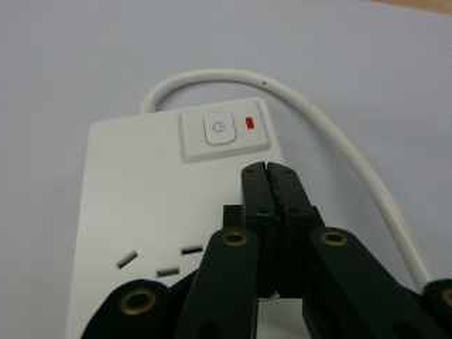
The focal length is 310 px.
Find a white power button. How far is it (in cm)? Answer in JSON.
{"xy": [221, 130], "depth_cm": 13.3}
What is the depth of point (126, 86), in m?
0.189
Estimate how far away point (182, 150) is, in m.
0.130
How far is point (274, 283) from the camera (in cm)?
7.4
